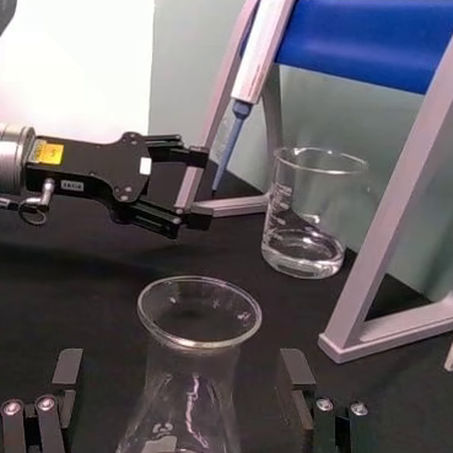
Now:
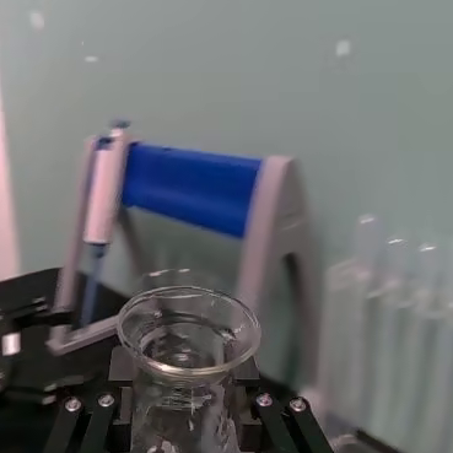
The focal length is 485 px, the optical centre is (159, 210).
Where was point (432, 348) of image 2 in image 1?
out of view
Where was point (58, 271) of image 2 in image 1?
hidden
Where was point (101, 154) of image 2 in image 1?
[265, 2]
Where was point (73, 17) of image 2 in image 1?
out of view
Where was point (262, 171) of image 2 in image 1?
out of view
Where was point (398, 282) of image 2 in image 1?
out of view
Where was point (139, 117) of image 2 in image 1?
out of view
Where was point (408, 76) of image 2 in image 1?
out of view
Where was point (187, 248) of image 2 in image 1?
[335, 134]
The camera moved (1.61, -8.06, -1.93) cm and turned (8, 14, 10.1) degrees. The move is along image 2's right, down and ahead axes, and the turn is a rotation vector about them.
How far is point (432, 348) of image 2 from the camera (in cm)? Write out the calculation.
In image 1: out of view, so can't triangulate
Depth ≈ 39.3 cm
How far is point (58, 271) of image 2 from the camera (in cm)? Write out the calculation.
In image 1: hidden, so can't triangulate
Depth ≈ 85.7 cm
